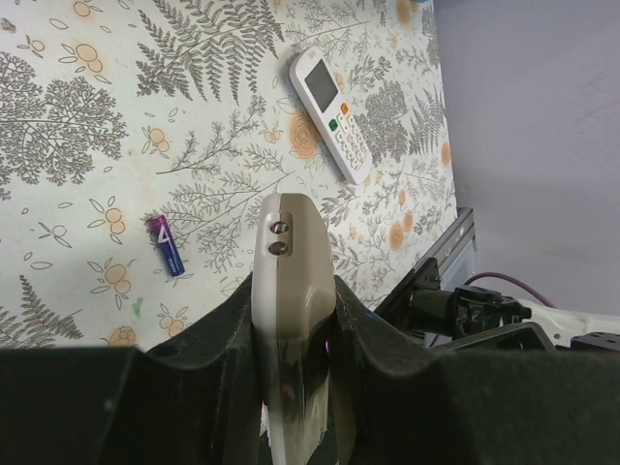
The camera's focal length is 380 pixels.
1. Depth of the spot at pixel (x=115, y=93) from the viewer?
Roughly 23.2 centimetres.
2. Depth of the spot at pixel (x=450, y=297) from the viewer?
Roughly 50.1 centimetres.
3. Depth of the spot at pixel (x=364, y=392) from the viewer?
Roughly 5.9 centimetres.
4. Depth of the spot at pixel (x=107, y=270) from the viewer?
Roughly 23.3 centimetres.
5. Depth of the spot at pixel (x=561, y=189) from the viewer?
Roughly 62.5 centimetres.
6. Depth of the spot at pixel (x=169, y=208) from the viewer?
Roughly 26.3 centimetres.
